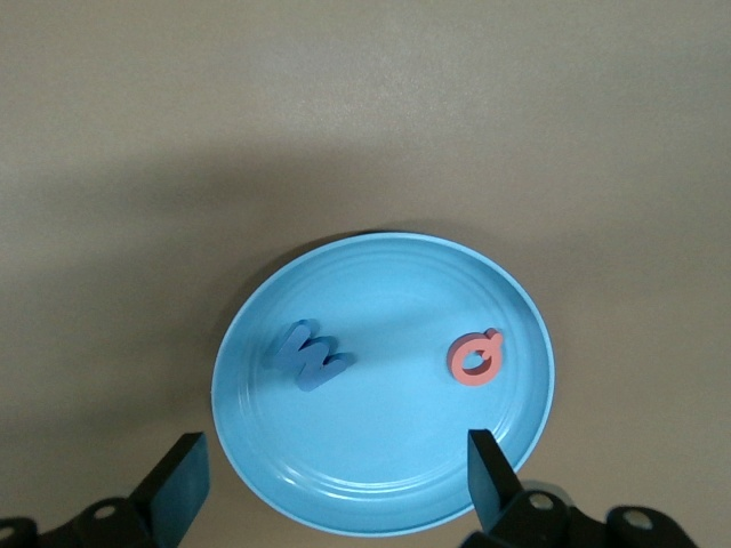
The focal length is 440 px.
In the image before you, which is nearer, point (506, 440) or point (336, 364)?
point (336, 364)

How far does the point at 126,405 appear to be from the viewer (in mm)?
267

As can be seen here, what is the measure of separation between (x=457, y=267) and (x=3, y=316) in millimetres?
255

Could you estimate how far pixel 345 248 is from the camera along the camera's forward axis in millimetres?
231

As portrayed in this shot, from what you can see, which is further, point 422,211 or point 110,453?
point 110,453

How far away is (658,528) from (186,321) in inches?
9.21

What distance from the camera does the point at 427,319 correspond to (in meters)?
0.264

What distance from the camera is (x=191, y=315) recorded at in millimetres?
254

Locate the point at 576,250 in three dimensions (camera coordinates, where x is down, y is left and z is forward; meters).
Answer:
(-0.015, -0.125, 0.265)

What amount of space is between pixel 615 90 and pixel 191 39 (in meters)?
0.224

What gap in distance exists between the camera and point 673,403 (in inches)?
11.99

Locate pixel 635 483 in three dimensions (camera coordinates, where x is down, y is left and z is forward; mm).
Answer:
(153, -197, 322)

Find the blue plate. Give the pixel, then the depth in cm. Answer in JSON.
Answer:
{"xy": [388, 457], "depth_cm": 28.9}

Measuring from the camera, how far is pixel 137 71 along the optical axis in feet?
0.709

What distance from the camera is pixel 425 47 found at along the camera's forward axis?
22.5 cm

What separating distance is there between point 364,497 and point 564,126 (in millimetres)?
258

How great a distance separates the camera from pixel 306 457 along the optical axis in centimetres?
28.0

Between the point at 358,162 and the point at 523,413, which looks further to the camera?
the point at 523,413
